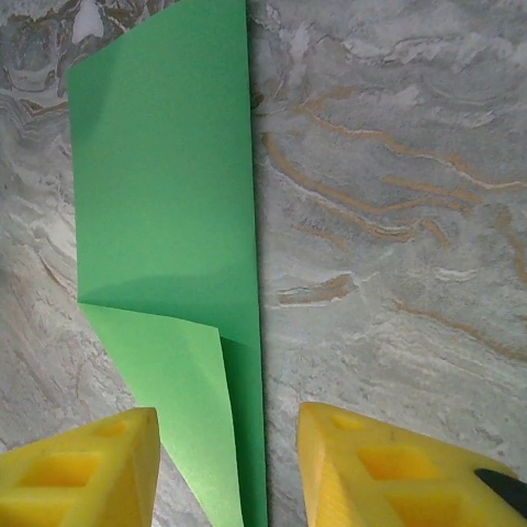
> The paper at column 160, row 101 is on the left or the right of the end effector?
left
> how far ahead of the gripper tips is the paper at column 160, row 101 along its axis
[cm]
9.7
